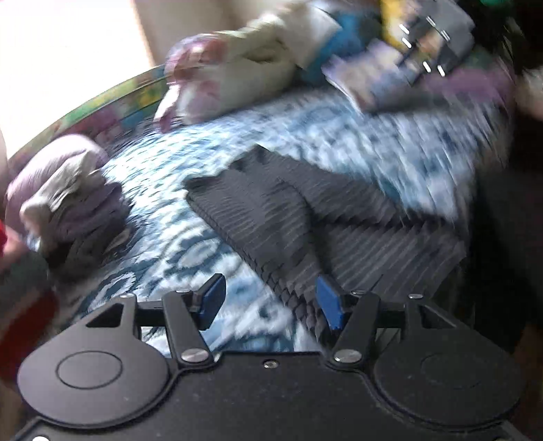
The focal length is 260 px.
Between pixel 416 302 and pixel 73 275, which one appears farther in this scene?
pixel 73 275

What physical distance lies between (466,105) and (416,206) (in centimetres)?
50.5

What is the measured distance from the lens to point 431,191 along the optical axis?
11.53 inches

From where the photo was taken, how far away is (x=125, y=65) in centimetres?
143.8

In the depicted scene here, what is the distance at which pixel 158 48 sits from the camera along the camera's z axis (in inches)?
59.66

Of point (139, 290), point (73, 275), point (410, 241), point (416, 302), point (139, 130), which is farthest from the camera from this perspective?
point (139, 130)

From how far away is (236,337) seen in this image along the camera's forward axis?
211mm

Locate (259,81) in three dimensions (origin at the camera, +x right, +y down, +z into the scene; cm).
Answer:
(-4.9, -59.0, 98.6)

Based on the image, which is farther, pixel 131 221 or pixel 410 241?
pixel 131 221

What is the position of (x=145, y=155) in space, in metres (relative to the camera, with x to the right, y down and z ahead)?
(-0.518, -0.269, 0.951)

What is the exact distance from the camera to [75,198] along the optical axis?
380 millimetres

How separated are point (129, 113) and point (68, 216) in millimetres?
1579

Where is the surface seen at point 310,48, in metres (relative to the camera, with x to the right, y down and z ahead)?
(0.177, -0.784, 0.979)

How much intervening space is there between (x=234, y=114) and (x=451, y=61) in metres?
0.875

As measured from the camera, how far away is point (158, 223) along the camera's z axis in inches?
16.42

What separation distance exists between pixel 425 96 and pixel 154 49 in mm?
1885

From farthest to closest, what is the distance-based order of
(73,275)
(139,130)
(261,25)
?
(139,130)
(261,25)
(73,275)

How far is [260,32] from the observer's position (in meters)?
0.905

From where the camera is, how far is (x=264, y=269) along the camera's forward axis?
9.86 inches

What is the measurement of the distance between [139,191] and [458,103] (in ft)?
2.869

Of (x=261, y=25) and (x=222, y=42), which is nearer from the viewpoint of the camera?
(x=222, y=42)

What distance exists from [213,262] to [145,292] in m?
0.095

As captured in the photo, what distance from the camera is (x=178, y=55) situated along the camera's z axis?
0.847 meters
